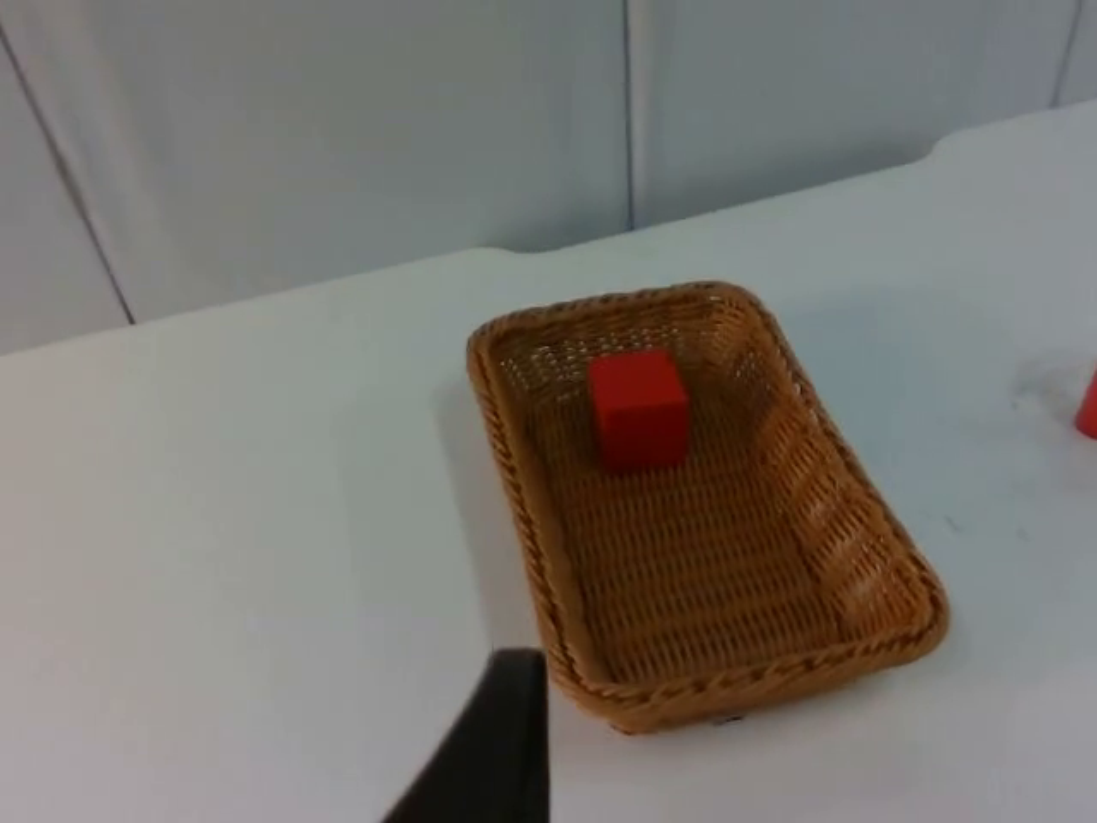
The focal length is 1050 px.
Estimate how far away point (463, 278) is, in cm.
80.8
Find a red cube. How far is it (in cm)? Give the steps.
Pixel: (641, 403)
Endpoints: (634, 354), (647, 466)
Size in the image = √((647 - 634)² + (466 - 354)²) = 113 px
True size ≈ 6.7 cm
Depth = focal length · true size / size in the image = 1050 · 6.7 / 113 = 62.3 cm
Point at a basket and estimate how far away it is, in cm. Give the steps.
Pixel: (725, 583)
Endpoints: (522, 542), (851, 453)
Size in the image = √((851 - 522)² + (542 - 453)²) = 341 px
True size ≈ 18.5 cm
Depth = focal length · true size / size in the image = 1050 · 18.5 / 341 = 57.0 cm
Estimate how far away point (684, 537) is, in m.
0.588
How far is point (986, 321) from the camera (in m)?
0.736
